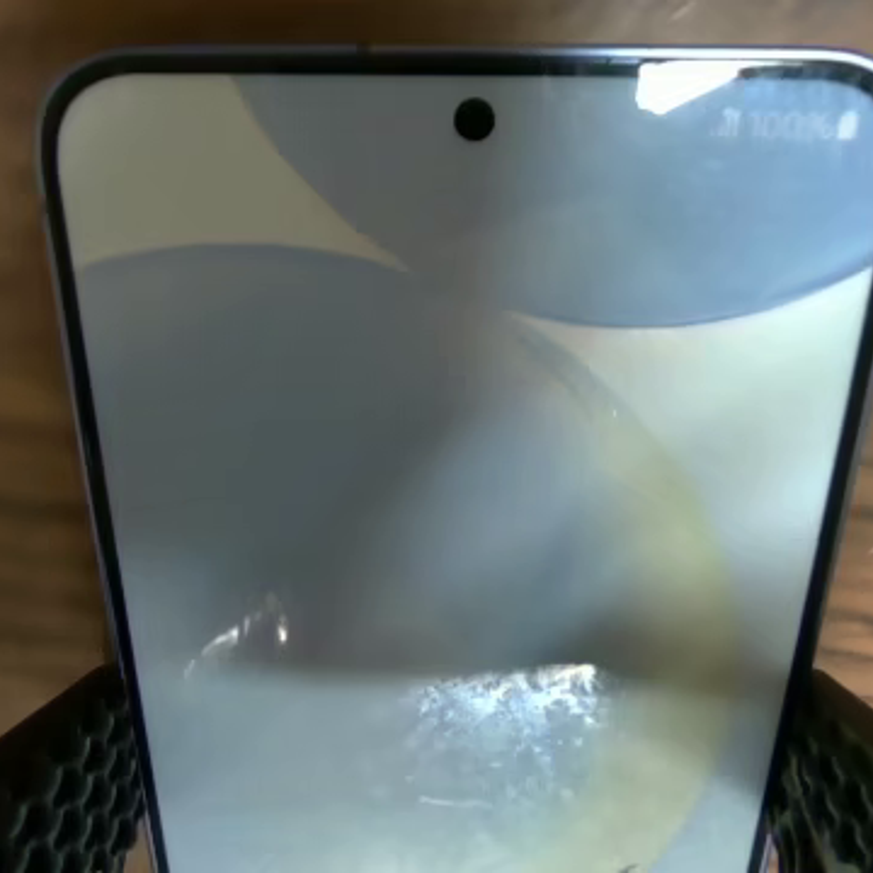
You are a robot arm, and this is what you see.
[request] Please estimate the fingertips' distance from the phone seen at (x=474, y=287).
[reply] 5.4 cm
